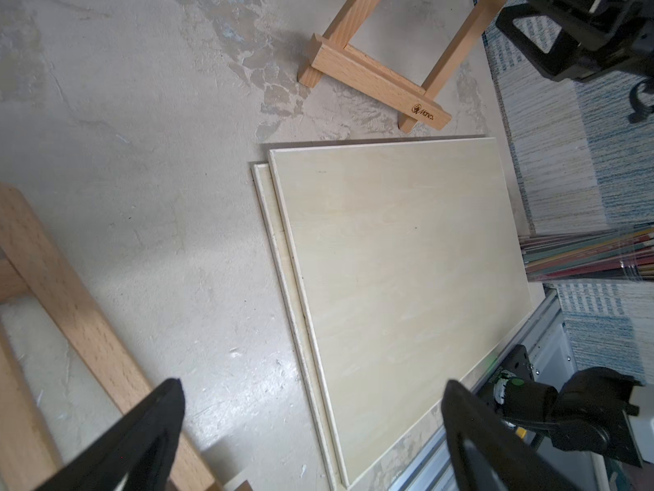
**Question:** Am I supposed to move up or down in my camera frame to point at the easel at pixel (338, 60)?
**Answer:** It has to go up to point at the easel at pixel (338, 60).

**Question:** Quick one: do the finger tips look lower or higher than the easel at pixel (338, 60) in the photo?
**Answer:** The finger tips are lower in the photo.

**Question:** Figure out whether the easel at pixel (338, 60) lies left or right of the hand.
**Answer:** Hmm, right.

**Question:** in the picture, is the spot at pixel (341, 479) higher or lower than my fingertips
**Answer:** The spot at pixel (341, 479) is lower in the picture.

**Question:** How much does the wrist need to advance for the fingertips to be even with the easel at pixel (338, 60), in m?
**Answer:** 0.24 m more.

